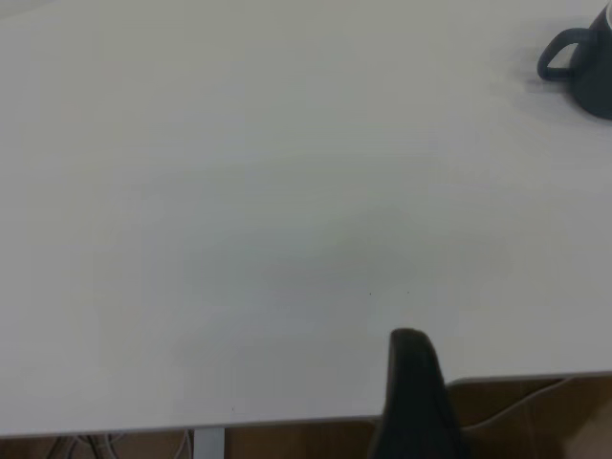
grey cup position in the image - (585,62)
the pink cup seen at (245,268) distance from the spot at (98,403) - Pink cup not found
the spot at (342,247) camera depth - 514 millimeters
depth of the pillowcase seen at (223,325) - Not in this picture
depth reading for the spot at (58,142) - 563 millimeters
